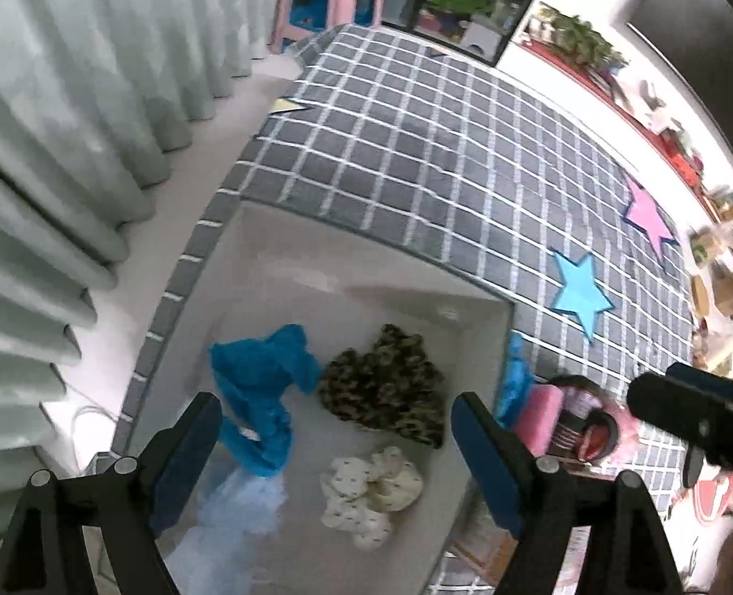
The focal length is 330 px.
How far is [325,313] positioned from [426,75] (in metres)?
0.39

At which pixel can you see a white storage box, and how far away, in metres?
(290,242), 0.241 metres

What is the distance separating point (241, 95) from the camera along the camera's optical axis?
1.00 metres

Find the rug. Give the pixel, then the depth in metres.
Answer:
(453,156), 0.367 metres

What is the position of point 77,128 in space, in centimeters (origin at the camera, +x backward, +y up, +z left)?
(-40.6, 35.0, 56.4)

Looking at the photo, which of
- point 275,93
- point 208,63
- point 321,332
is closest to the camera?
point 321,332

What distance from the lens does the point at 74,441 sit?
589 mm

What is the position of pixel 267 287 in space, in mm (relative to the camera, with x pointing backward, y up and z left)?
(-276, 9, 85)

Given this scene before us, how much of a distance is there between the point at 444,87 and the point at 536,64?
133.9 cm

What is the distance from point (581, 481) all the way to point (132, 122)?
0.94 metres

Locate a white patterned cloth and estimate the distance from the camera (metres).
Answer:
[371, 491], 0.216 metres

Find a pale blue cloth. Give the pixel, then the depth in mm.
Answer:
(231, 534), 168 mm

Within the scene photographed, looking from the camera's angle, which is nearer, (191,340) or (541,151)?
(191,340)

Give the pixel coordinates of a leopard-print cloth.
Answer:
(382, 383)

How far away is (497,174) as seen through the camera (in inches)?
14.74

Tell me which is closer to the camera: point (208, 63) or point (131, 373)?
point (131, 373)

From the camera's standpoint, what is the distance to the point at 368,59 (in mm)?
394

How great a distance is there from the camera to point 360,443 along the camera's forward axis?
250 mm

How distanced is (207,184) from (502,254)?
86.9 cm

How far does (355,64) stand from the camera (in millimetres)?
385

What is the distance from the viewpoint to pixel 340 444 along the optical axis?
248 mm

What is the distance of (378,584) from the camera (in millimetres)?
197
